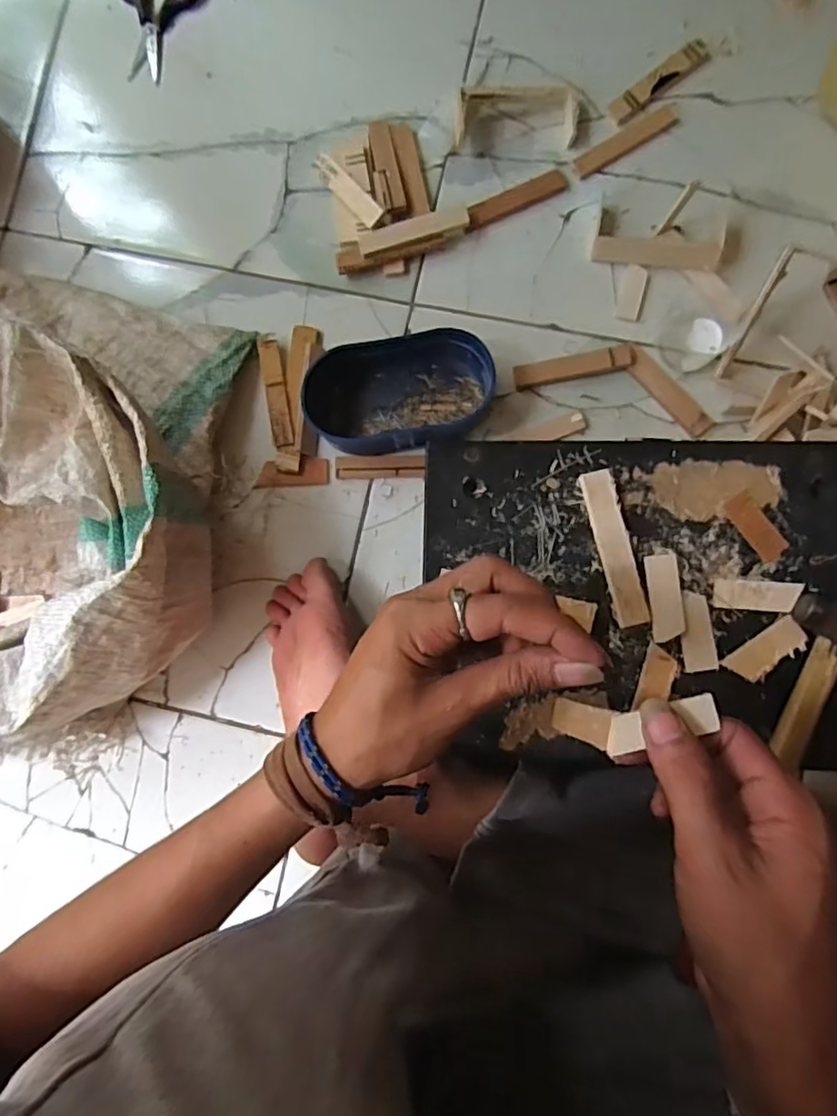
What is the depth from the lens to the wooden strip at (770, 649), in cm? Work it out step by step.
Edge pixels: (734, 674), (799, 625)
Actual size across the view: about 5.0 cm
Size in pixels = sqrt((799 - 734)^2 + (674 - 625)^2) = 81 px
Focal length: about 600 px
Depth = focal length * actual size / size in pixels = 600 * 5.0 / 81 = 37.0 cm
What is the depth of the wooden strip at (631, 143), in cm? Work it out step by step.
Edge pixels: (572, 172), (675, 110)
Actual size across the view: about 10.7 cm
Size in pixels = sqrt((675 - 572)^2 + (172 - 110)^2) = 120 px
Depth = focal length * actual size / size in pixels = 600 * 10.7 / 120 = 53.5 cm
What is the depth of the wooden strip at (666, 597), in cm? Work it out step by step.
Edge pixels: (659, 553), (670, 641)
Actual size across the view: about 5.5 cm
Size in pixels = sqrt((670 - 659)^2 + (641 - 553)^2) = 89 px
Depth = focal length * actual size / size in pixels = 600 * 5.5 / 89 = 37.1 cm
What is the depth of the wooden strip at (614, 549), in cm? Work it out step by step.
Edge pixels: (593, 472), (636, 627)
Actual size across the view: about 10.0 cm
Size in pixels = sqrt((636 - 593)^2 + (627 - 472)^2) = 161 px
Depth = focal length * actual size / size in pixels = 600 * 10.0 / 161 = 37.3 cm
